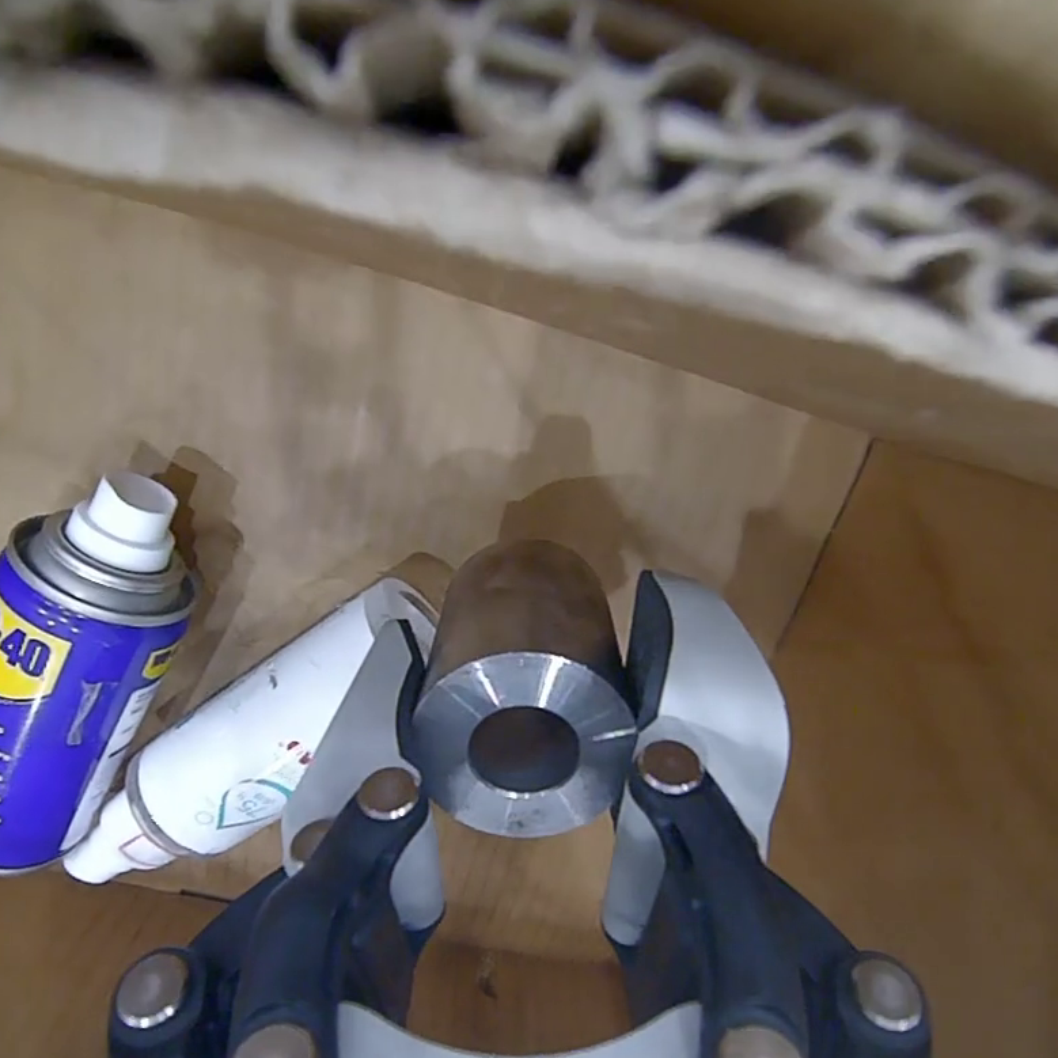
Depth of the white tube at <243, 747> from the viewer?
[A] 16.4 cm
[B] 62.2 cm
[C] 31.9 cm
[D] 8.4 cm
A
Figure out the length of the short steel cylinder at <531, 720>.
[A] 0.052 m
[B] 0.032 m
A
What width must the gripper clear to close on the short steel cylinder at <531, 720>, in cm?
3.2 cm
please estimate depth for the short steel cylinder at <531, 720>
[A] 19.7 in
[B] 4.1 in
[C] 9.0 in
B
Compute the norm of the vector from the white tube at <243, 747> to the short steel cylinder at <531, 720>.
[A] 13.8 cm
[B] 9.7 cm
B
